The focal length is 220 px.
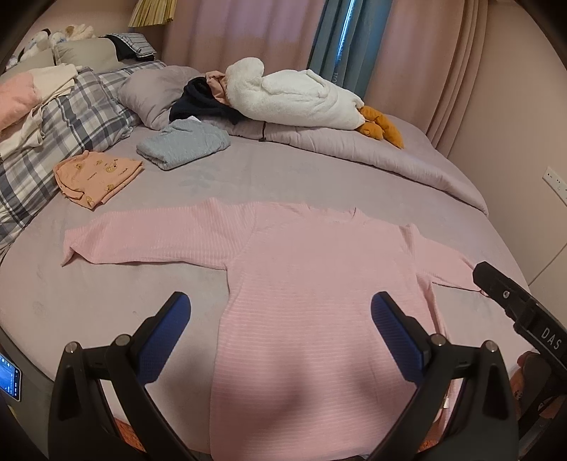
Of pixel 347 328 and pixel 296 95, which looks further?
pixel 296 95

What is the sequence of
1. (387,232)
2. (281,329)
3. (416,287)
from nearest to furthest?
(281,329), (416,287), (387,232)

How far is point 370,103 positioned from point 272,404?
1579 mm

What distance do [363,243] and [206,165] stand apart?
412 millimetres

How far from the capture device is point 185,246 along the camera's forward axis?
31.7 cm

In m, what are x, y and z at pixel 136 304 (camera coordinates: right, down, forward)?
(-0.195, 0.097, 0.228)

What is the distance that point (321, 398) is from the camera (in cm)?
19.3

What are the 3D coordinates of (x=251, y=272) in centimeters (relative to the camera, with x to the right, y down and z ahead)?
(-4.7, 5.9, 30.6)

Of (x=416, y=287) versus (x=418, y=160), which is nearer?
(x=416, y=287)

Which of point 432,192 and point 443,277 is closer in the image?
point 443,277

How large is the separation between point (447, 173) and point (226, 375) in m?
0.97

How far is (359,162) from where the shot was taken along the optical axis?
69.3 cm

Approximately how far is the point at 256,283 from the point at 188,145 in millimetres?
432

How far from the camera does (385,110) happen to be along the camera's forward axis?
3.970 feet

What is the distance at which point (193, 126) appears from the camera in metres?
0.57

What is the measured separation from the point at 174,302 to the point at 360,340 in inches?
9.98

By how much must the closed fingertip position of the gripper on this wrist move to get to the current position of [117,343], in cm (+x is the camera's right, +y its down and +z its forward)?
(-6.5, 0.9, -7.3)

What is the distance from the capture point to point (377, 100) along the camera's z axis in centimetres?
117.2

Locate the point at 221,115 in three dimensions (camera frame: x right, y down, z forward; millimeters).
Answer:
(-203, -378, 615)

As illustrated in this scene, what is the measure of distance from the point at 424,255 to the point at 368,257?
6.66 inches

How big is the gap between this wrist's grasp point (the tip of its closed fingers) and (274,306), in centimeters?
15.7

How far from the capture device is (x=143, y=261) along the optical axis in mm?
275

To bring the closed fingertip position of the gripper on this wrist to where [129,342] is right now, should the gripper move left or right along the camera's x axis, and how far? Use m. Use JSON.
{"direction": "left", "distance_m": 0.059}

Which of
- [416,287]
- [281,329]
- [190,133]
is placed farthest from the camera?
[190,133]

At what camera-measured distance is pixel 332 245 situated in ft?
1.24

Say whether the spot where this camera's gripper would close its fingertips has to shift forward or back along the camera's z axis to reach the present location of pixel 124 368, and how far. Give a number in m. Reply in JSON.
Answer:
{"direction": "back", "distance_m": 0.084}

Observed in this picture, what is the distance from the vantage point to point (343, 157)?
26.75 inches
